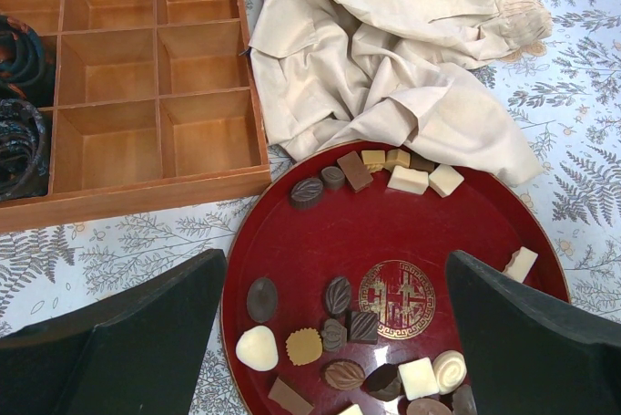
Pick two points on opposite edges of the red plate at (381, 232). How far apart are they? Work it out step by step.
Real size ≈ 29.4 cm
Opposite edges: (233, 374), (501, 183)
Size in pixels = √((501 - 233)² + (374 - 183)²) = 329 px
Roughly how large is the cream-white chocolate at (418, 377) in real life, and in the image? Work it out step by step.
Real size ≈ 2.7 cm
Opposite edges: (413, 361), (424, 396)
Size in pixels = √((424 - 413)² + (396 - 361)²) = 37 px
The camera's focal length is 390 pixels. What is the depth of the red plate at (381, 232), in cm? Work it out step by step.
Depth = focal length × real size / size in pixels = 390 × 29.4 / 329 = 34.9 cm
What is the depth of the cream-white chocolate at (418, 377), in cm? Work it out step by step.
Depth = focal length × real size / size in pixels = 390 × 2.7 / 37 = 28.5 cm
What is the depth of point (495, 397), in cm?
10.4
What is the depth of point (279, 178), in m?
0.353
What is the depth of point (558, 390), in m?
0.074
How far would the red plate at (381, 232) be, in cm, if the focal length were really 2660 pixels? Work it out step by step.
Depth = focal length × real size / size in pixels = 2660 × 29.4 / 329 = 237.7 cm
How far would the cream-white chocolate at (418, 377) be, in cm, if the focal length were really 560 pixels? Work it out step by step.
Depth = focal length × real size / size in pixels = 560 × 2.7 / 37 = 40.9 cm
